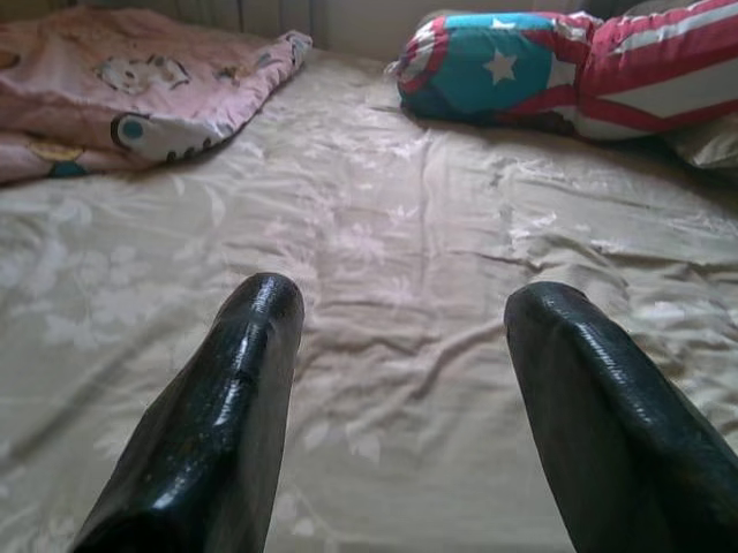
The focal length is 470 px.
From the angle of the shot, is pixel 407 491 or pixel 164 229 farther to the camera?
pixel 164 229

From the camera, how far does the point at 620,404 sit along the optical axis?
0.061 metres

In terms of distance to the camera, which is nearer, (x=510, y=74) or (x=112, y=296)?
(x=112, y=296)

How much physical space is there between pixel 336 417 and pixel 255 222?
324 millimetres

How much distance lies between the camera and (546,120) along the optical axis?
1044mm

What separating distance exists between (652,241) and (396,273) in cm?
46.7

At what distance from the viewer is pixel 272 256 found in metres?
0.578

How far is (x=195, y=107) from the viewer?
84.4 cm

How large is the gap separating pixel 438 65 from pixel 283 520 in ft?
3.025

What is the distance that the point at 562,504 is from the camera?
79 mm

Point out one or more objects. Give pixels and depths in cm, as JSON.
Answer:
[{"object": "beige floral bedsheet", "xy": [381, 254], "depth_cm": 61.9}, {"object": "pink cartoon blanket", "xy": [126, 81], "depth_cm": 89.5}]

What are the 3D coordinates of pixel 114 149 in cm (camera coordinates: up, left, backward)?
(18.3, 36.5, -66.2)

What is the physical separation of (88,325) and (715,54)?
1.089 metres

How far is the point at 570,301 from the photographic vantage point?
85 mm

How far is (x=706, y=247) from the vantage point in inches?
29.93

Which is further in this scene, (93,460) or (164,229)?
(164,229)

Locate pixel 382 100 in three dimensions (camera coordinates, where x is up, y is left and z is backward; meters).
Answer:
(0.418, -0.034, -1.097)

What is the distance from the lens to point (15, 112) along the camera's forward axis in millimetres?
638
